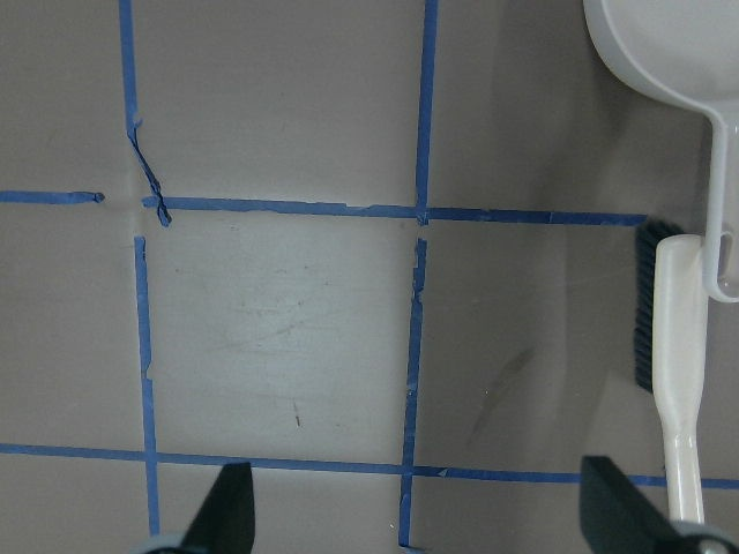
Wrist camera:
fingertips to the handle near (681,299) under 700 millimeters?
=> yes
